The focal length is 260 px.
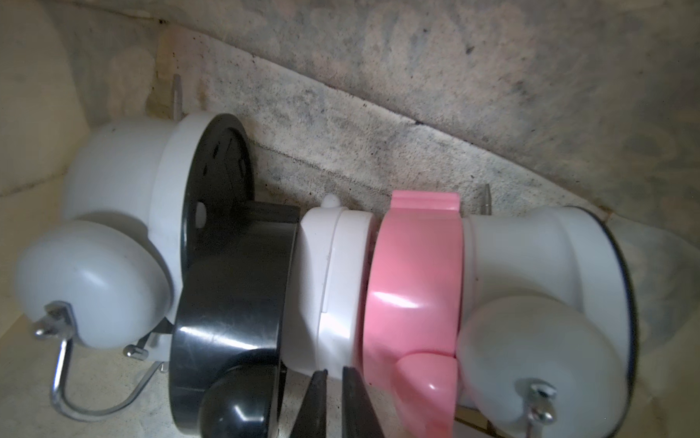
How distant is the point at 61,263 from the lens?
8.5 centimetres

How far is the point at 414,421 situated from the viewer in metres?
0.10

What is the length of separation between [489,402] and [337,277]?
71mm

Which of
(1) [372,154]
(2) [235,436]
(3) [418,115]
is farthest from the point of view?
(1) [372,154]

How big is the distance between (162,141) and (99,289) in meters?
0.06

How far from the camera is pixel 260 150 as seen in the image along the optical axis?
0.622ft

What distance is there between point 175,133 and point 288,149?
80mm

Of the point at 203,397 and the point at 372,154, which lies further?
the point at 372,154

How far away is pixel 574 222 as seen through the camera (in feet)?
0.38

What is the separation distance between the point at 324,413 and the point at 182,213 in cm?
8.8

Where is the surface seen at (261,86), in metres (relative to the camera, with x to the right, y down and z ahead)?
(-0.058, -0.080, 0.169)

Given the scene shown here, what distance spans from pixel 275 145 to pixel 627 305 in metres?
0.19

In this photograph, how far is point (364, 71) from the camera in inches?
5.87

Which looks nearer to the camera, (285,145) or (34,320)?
(34,320)

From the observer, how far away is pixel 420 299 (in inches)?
4.34

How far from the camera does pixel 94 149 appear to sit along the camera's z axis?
0.10 m

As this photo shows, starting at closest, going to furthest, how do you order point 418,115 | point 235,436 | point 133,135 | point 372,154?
1. point 235,436
2. point 133,135
3. point 418,115
4. point 372,154

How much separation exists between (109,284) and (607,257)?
7.41 inches

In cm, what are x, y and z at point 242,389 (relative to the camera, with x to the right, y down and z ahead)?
(-3.9, 5.8, 9.0)

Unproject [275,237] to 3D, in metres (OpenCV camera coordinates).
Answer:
(-0.036, 0.008, 0.121)

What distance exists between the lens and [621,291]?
0.326 ft

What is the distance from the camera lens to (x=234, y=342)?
97 millimetres

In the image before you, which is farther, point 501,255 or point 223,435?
point 501,255
